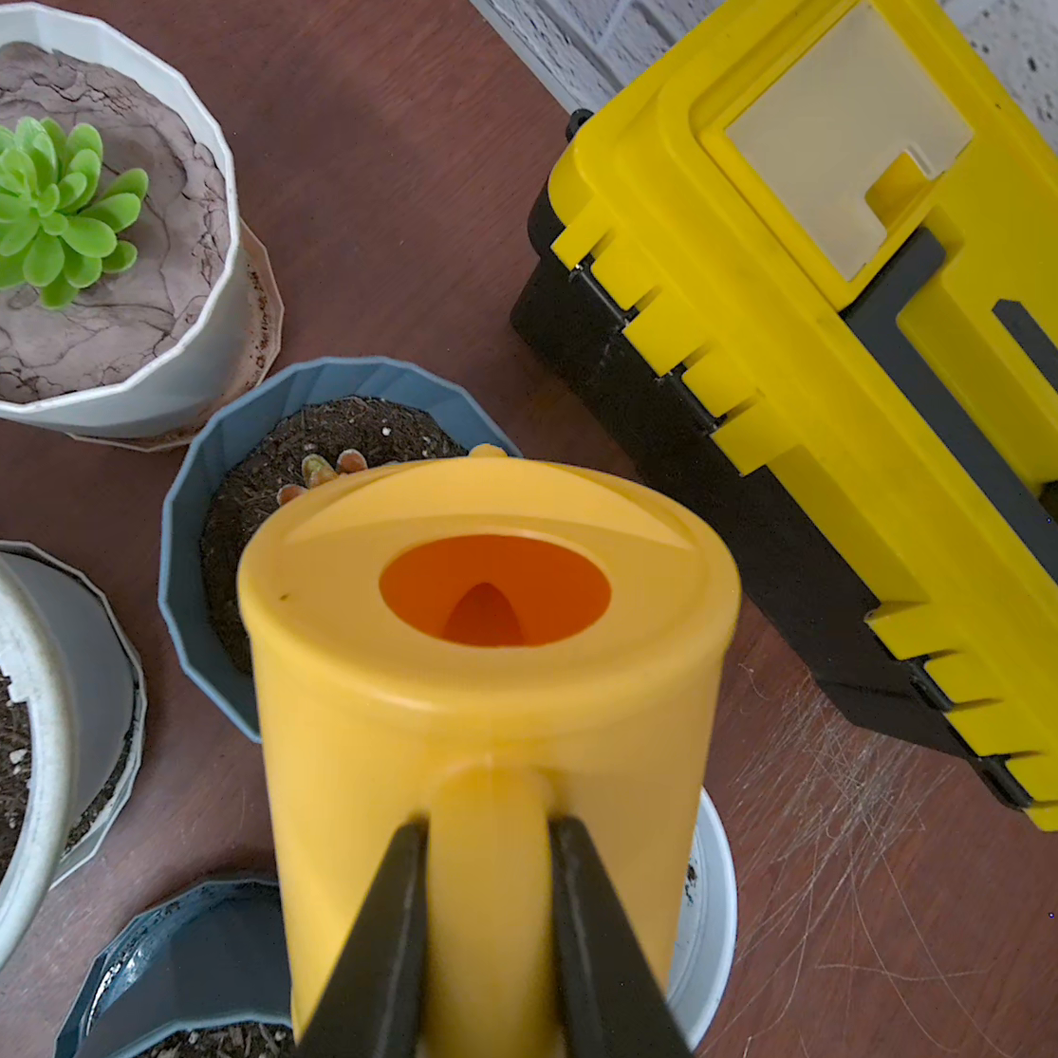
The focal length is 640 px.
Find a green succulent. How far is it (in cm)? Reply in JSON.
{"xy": [32, 230], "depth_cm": 22.2}
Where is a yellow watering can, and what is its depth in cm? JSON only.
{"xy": [545, 688], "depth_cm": 7.2}
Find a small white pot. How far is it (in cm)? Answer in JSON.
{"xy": [203, 356], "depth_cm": 24.9}
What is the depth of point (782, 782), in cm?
39.0
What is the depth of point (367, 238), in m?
0.378
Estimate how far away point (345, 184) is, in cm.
38.0
